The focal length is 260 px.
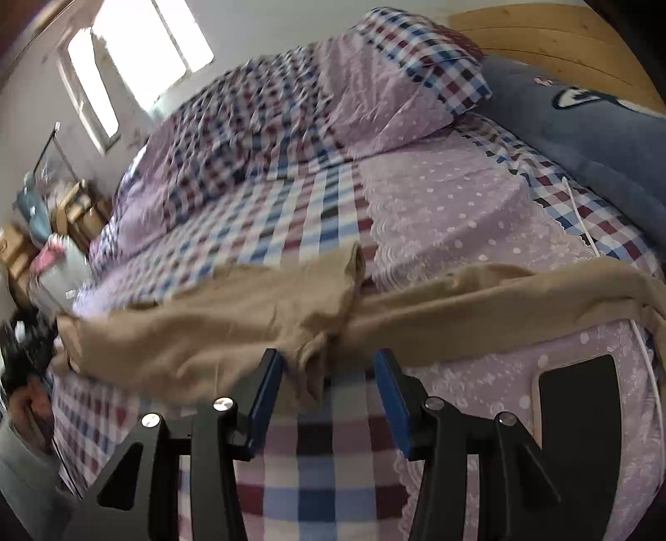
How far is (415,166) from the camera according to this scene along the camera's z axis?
1.205 ft

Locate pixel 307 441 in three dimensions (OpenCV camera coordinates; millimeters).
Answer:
(-14, 102, 150)

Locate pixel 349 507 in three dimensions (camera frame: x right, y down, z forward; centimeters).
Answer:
(1.2, 13.3, 11.4)

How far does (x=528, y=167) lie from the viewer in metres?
0.28

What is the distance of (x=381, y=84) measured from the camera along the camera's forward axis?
41.8cm

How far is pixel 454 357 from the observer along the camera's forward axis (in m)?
0.15

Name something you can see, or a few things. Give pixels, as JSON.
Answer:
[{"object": "wooden headboard", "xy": [541, 37]}, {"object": "black phone", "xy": [578, 408]}, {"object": "white cable", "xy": [578, 216]}, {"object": "blue cushion", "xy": [583, 137]}]

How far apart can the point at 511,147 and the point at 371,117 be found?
305 mm

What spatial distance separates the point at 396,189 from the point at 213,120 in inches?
26.28

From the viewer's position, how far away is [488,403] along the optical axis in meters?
0.12

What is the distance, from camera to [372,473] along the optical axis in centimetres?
12.6

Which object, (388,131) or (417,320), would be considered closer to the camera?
(417,320)

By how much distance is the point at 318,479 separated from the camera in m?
0.13

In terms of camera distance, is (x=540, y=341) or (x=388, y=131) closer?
(x=540, y=341)

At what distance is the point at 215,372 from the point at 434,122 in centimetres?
55.4

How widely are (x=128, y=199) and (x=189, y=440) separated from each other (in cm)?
97.6

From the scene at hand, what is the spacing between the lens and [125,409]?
0.670ft

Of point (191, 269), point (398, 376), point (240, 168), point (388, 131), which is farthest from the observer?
point (240, 168)
